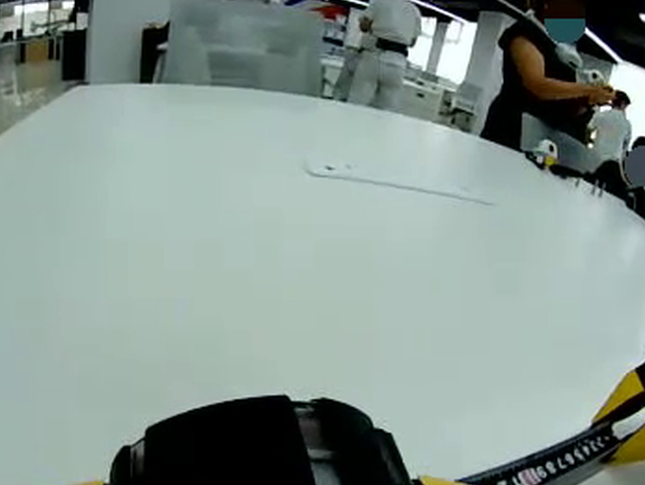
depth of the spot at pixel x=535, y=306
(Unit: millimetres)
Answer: 332 millimetres.
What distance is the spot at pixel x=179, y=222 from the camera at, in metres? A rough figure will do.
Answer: 0.31 metres.
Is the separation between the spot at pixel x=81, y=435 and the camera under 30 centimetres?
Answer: Yes.
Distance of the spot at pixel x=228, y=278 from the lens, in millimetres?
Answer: 257 millimetres.
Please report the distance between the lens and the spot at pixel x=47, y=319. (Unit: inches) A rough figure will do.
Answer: 7 inches.
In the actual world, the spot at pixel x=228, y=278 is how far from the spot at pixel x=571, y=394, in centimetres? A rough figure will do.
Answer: 27 centimetres.
